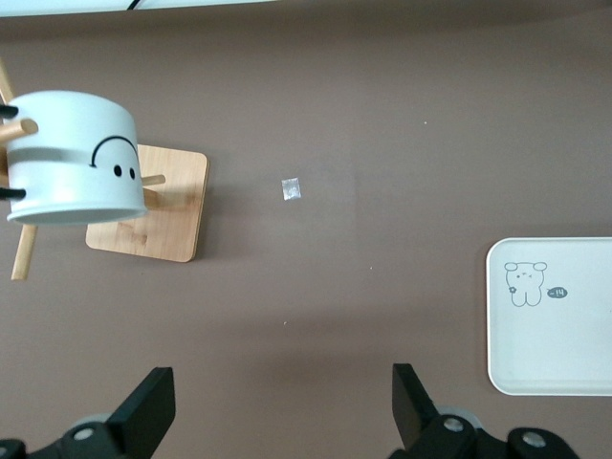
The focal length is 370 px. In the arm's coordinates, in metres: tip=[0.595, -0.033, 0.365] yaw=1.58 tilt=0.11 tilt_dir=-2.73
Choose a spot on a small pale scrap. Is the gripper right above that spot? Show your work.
Small pale scrap: at (292, 184)
Going straight down, the gripper lands at: (313, 278)
Offset right in the image ≈ -0.028 m
Offset up in the image ≈ 0.138 m
Image right, in the arm's axes = (cos(yaw), sin(yaw)) = (cos(1.58), sin(1.58)) = (-0.009, 1.000)
Image up, in the arm's axes = (-sin(yaw), cos(yaw)) = (-1.000, -0.009)
Move = offset right × image right + offset up × image up = -0.028 × (-0.009, 1.000) + 0.138 × (-1.000, -0.009) = (-0.138, -0.029) m
New position = tip + move = (0.595, -0.033) + (-0.138, -0.029) = (0.457, -0.062) m
Length of the move = √((-0.138)² + (-0.029)²) = 0.141 m
Lined up (within 0.02 m)? 0.141 ≥ 0.02, so no
